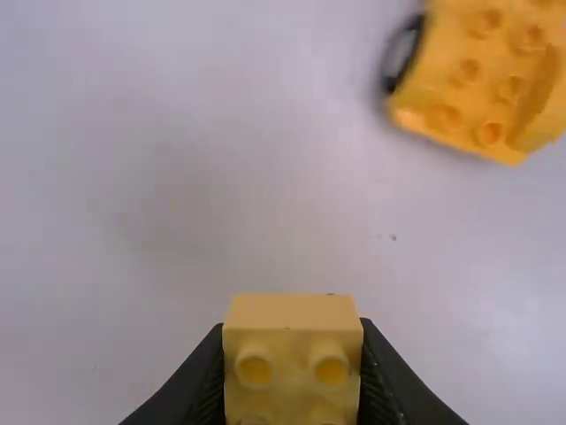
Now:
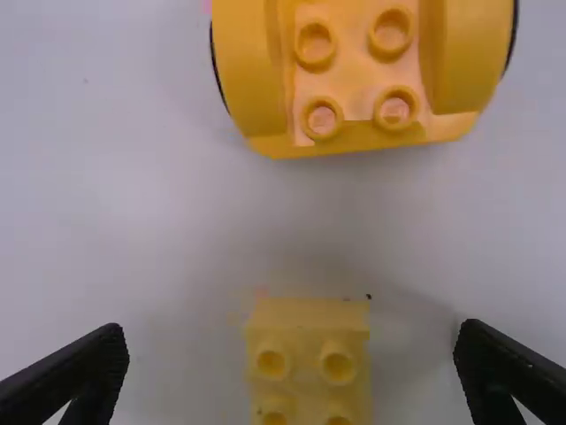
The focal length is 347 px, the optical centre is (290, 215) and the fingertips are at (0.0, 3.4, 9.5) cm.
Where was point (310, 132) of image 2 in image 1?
[434, 121]
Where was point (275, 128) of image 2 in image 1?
[418, 109]
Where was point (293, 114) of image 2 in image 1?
[430, 105]
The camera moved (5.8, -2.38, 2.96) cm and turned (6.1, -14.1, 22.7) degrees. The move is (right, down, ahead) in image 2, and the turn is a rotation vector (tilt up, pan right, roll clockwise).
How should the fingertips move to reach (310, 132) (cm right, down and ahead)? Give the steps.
Match in image 1: (434, 121)
Lens distortion: small
Corrected for the turn = (434, 121) rotated by (-6.1, 14.1, -22.7) degrees = (490, 80)
Parallax in x = 490 - 310 = 180 px
Pixels from centre = 490 - 290 = 200 px
Depth = (focal length * move right - pixels from centre * move ahead) / parallax = (347 * 5.8 - 200 * 2.96) / 180 = (2012.6 - 592) / 180 = 1420.6 / 180 = 7.9 cm
Right of the camera = (x - centre x) * depth / focal length = (310 - 290) * 7.9 / 347 = 0.5 cm
Down from the camera = (y - centre y) * depth / focal length = (132 - 215) * 7.9 / 347 = -1.9 cm
Offset = (right, down, depth) - fingertips = (0.5, -1.9, 7.9) - (0.0, 3.4, 9.5) = (0.5, -5.3, -1.6) cm
Between the fingers? no
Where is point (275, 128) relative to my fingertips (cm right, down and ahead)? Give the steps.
Match in image 1: (418, 109)
Lens distortion: small
Corrected for the turn = (418, 109) rotated by (-6.1, 14.1, -22.7) degrees = (467, 77)
Parallax in x = 467 - 275 = 192 px
Pixels from centre = 467 - 290 = 177 px
Depth = (focal length * move right - pixels from centre * move ahead) / parallax = (347 * 5.8 - 177 * 2.96) / 192 = (2012.6 - 523.92) / 192 = 1488.68 / 192 = 7.8 cm
Right of the camera = (x - centre x) * depth / focal length = (275 - 290) * 7.8 / 347 = -0.3 cm
Down from the camera = (y - centre y) * depth / focal length = (128 - 215) * 7.8 / 347 = -2.0 cm
Offset = (right, down, depth) - fingertips = (-0.3, -2.0, 7.8) - (0.0, 3.4, 9.5) = (-0.3, -5.4, -1.7) cm
Between the fingers? no
